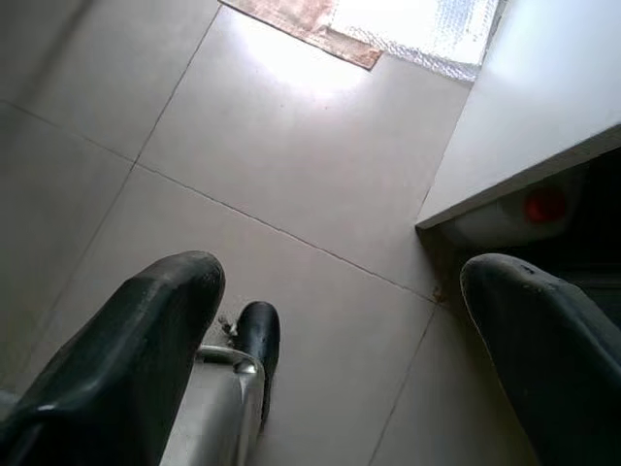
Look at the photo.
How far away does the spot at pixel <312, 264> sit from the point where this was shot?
The spot at pixel <312, 264> sits about 0.679 metres away.

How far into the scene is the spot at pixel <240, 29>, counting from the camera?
Estimated at 0.738 metres.

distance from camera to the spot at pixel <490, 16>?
Depth: 0.736 metres.

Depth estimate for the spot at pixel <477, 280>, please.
Roughly 0.097 metres.

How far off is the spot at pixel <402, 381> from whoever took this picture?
Maybe 0.651 metres.

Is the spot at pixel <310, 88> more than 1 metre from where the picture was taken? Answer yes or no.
No

